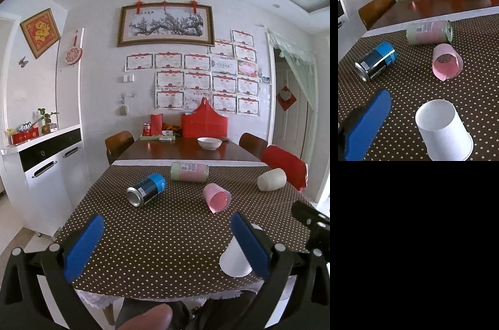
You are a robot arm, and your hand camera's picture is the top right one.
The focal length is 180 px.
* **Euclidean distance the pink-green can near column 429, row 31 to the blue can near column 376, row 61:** 7 inches.
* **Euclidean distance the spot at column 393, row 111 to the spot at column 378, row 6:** 38 inches.
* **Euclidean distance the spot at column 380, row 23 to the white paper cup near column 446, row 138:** 32 inches.
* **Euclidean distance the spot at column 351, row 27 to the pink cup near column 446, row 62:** 66 inches.
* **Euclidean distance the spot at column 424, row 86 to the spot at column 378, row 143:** 7 inches.
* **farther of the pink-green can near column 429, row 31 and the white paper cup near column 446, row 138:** The pink-green can.
